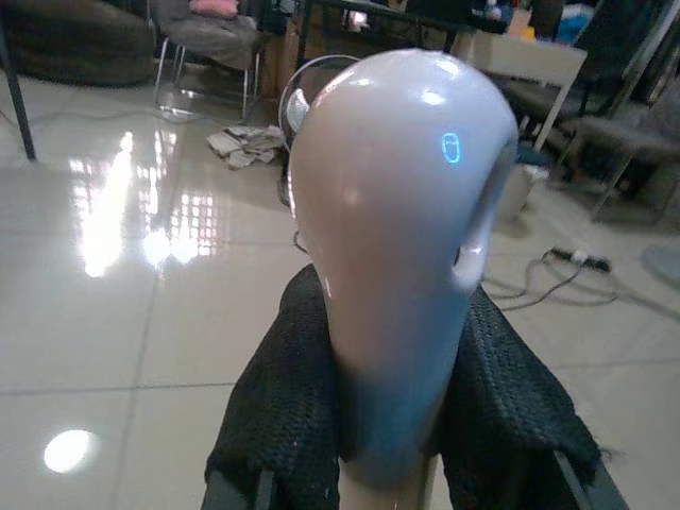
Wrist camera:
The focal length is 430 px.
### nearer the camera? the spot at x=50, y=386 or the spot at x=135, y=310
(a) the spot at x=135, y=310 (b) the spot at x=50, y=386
(b)

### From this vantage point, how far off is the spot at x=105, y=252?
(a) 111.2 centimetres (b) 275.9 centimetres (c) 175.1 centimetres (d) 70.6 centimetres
(a)

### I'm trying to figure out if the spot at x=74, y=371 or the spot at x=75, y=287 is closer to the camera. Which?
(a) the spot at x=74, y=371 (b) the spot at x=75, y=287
(a)

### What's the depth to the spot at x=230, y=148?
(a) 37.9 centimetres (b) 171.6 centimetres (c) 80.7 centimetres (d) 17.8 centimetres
(b)

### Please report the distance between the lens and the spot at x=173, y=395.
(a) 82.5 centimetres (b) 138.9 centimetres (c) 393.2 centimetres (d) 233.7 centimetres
(a)

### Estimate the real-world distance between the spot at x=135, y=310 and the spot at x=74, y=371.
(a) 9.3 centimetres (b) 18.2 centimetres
(b)

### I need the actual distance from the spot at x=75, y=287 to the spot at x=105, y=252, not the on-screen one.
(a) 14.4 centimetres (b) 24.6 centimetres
(a)

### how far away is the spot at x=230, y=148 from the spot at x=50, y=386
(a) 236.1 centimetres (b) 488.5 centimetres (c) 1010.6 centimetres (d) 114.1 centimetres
(d)

